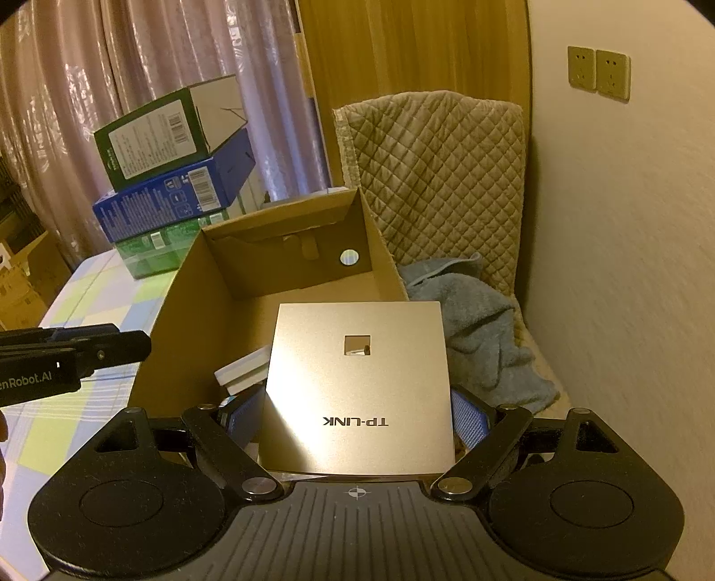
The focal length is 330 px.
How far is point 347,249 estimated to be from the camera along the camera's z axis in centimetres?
44.4

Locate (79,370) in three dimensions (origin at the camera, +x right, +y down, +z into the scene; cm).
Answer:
(-13.7, 3.0, 12.1)

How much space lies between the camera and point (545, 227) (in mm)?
736

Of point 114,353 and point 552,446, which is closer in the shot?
point 552,446

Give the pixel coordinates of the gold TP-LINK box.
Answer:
(358, 389)

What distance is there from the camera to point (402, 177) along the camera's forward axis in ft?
2.131

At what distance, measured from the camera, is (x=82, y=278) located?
2.148ft

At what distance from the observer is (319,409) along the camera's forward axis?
0.425 feet

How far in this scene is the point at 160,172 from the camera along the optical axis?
1.475 ft

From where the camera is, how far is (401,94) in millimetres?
570

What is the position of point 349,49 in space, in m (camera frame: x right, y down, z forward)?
(-0.015, -0.515, 0.517)

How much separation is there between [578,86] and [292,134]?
1.266 m

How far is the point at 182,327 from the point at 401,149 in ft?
1.762

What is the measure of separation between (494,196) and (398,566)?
0.774 m

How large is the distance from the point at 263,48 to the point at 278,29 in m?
0.108

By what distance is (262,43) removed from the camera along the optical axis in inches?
41.65

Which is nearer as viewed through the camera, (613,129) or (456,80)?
(613,129)

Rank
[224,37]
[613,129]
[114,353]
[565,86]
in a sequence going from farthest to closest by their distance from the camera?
[224,37], [565,86], [613,129], [114,353]
